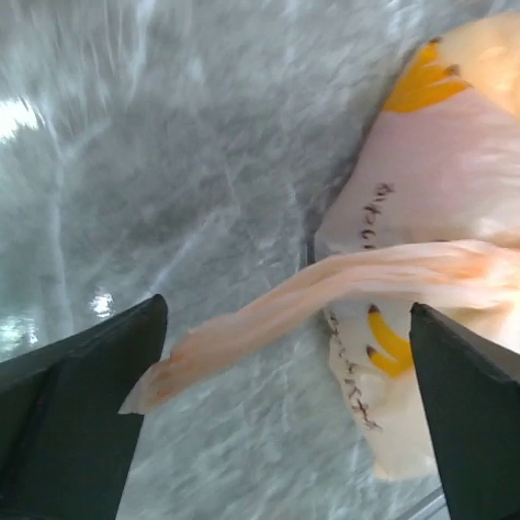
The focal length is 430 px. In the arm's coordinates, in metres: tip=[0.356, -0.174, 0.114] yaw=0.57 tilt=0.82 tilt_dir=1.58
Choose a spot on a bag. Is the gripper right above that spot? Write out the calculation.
Bag: pixel (463, 215)
Where the gripper would land: (287, 310)
Error right in the image ≈ 0.085 m
Error up in the image ≈ 0.030 m
Image right, in the arm's axes = (cos(yaw), sin(yaw)) = (cos(0.57), sin(0.57)) = (0.842, 0.540)
Image up, in the arm's axes = (-sin(yaw), cos(yaw)) = (-0.540, 0.842)
Move = error right · image right + error up · image up = 0.085 · (0.842, 0.540) + 0.030 · (-0.540, 0.842) = (0.055, 0.071) m
New position = tip + move = (0.356, -0.174) + (0.055, 0.071) = (0.411, -0.103) m
Length of the move = √(0.055² + 0.071²) = 0.090 m
Lined up (within 0.02 m)? 0.090 ≥ 0.02, so no
